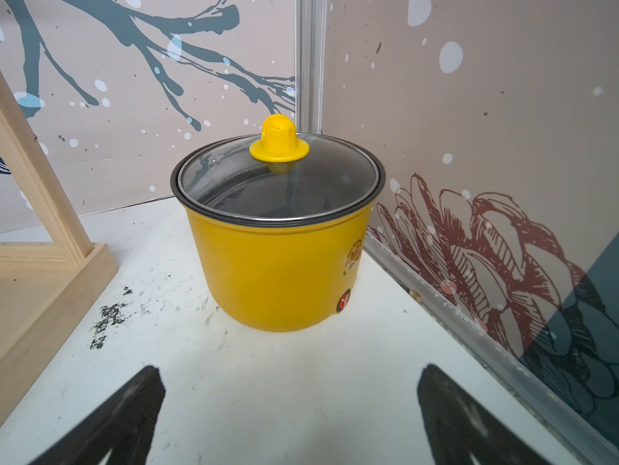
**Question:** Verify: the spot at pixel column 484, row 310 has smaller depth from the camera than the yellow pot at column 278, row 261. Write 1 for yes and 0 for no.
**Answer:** 0

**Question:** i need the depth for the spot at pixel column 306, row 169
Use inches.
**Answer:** 7.8

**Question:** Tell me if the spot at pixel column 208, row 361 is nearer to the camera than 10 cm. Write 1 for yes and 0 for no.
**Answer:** 0

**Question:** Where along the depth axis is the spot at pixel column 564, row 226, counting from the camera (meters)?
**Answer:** 0.208

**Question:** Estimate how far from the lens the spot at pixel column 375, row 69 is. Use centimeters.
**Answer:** 32.5

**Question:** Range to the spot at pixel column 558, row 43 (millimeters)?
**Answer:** 180

